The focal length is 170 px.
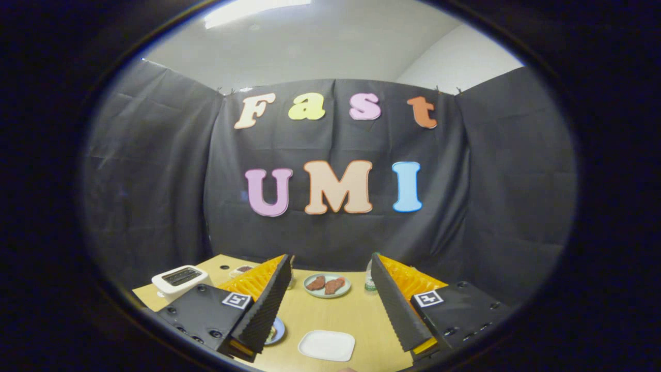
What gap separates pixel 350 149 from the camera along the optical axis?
0.857m

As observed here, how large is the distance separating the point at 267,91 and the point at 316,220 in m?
1.058

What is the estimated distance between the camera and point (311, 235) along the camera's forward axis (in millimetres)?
888

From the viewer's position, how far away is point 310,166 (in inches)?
34.44

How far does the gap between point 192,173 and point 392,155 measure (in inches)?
48.73

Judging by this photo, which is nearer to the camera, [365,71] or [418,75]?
[418,75]

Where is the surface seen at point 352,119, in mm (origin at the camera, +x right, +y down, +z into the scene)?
(96, -464, 855)

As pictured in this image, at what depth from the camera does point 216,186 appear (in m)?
0.919

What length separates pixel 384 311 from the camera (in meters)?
0.444

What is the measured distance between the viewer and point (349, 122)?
0.856 meters

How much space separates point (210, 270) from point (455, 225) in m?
1.348

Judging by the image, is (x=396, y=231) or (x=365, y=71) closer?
(x=396, y=231)

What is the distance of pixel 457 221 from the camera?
0.779m

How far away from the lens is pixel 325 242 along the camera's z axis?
881mm

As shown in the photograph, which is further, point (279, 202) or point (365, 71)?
point (365, 71)

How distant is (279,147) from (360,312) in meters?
0.988

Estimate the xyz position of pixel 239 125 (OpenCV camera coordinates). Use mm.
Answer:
(-643, -517, 928)

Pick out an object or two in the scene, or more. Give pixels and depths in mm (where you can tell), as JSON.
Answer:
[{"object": "blue-rimmed plate", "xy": [278, 331]}, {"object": "white square plate", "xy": [327, 344]}, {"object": "pale green plate", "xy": [327, 285], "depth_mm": 620}, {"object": "white toaster", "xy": [180, 280]}, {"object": "small bottle", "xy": [369, 280]}, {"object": "wooden table", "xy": [335, 315], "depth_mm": 434}]
